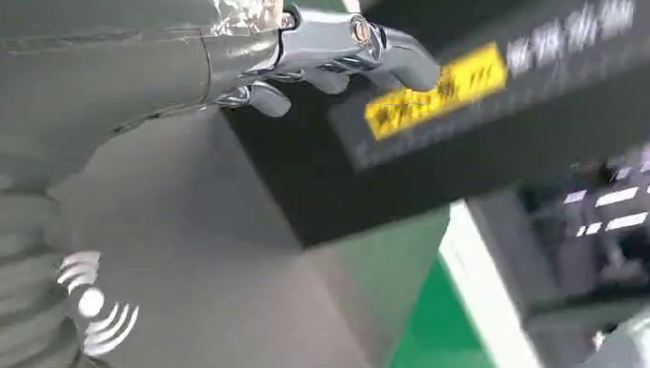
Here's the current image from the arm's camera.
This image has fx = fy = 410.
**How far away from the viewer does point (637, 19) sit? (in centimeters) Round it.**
It's about 19 cm away.

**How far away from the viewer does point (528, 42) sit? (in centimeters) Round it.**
It's about 22 cm away.

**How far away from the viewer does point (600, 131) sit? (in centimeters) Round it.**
It's about 22 cm away.

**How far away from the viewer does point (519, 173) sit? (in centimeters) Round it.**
It's about 25 cm away.

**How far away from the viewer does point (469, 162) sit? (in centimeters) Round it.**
It's about 26 cm away.

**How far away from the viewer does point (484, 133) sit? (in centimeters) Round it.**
It's about 25 cm away.

